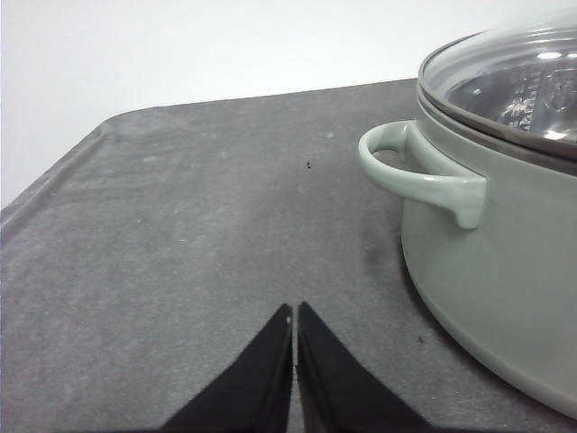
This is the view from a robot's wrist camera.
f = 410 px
Find the distance between pixel (345, 159) and the camera. Reply in plain English.
Answer:
Roughly 483mm from the viewpoint.
In three-dimensional space, how far apart are pixel (481, 17) and pixel (345, 159)? Reply in plain English.
Answer:
Close to 382mm.
pixel (182, 380) further from lens than pixel (481, 17)
Answer:
no
What's the depth to pixel (389, 261)? Reply in plain English.
Answer:
Around 323mm.
